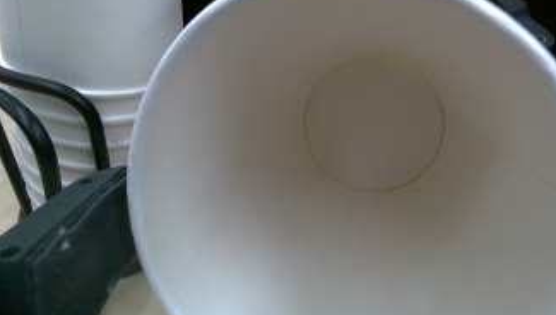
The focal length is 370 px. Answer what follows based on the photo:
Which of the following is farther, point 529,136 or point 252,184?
point 252,184

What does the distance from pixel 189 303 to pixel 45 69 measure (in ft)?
0.408

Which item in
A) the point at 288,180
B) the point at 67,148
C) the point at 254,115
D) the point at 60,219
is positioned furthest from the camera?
the point at 67,148

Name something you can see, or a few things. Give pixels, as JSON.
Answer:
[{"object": "paper cup", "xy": [375, 170]}]

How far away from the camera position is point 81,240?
0.064 meters

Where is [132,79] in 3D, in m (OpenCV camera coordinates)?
(-0.066, -0.035, 0.167)

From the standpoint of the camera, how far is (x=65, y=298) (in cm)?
6.0

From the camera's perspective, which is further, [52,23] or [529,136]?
[52,23]

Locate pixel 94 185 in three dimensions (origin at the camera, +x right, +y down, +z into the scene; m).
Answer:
(-0.036, 0.006, 0.072)

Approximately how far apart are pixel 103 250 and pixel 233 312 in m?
0.041

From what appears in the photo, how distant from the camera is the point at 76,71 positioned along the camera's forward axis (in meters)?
0.156

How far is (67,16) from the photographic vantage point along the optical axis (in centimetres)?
14.6

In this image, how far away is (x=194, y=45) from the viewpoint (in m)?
0.076

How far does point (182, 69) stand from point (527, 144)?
0.225 feet

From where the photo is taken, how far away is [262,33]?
8.6 centimetres

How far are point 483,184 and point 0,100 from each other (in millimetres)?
160

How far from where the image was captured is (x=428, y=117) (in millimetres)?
136

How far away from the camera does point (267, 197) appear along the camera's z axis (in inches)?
4.32
